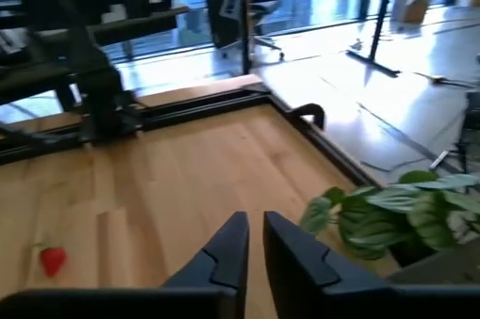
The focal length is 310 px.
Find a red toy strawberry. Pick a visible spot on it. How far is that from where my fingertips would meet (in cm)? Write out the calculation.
Where the fingertips would meet: pixel (259, 220), depth ≈ 10.9 cm
Red toy strawberry: pixel (53, 255), depth ≈ 39.3 cm
Forward = object depth - fingertip depth = 39.3 - 10.9 = 28.4 cm
Right of the fingertips ≈ -24.1 cm
Down from the fingertips ≈ 9.5 cm
Distance = √(forward² + right² + down²) = √(28.4² + (-24.1)² + 9.5²) = 38.4 cm
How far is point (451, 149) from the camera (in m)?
2.002
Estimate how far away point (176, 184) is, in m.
0.528
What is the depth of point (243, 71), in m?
2.928
